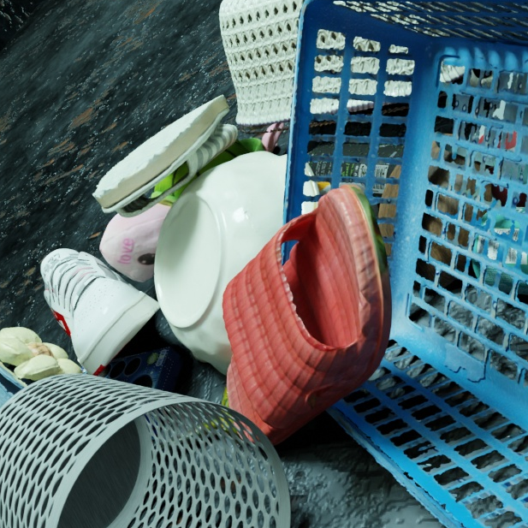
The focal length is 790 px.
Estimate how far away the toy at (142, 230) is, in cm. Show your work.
Opposite edges: (275, 123), (123, 275)
Real size across the line of sight ≈ 22.6 cm
Apparent size = √((275 − 123)² + (275 − 123)²) = 215 px
Depth = focal length × real size ÷ apparent size = 790 × 22.6 ÷ 215 = 83.0 cm
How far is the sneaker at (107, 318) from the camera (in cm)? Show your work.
Opposite edges: (41, 260), (129, 341)
Real size across the line of sight ≈ 11.2 cm
Apparent size = √((129 − 41)² + (341 − 260)²) = 120 px
Depth = focal length × real size ÷ apparent size = 790 × 11.2 ÷ 120 = 73.7 cm
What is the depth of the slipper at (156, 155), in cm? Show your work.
Opposite edges: (95, 198), (228, 104)
Real size across the line of sight ≈ 15.0 cm
Apparent size = √((228 − 95)² + (198 − 104)²) = 163 px
Depth = focal length × real size ÷ apparent size = 790 × 15.0 ÷ 163 = 72.7 cm
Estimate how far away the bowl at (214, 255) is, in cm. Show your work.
Opposite edges: (272, 153), (195, 357)
Real size across the line of sight ≈ 17.7 cm
Apparent size = √((272 − 195)² + (357 − 153)²) = 218 px
Depth = focal length × real size ÷ apparent size = 790 × 17.7 ÷ 218 = 64.1 cm
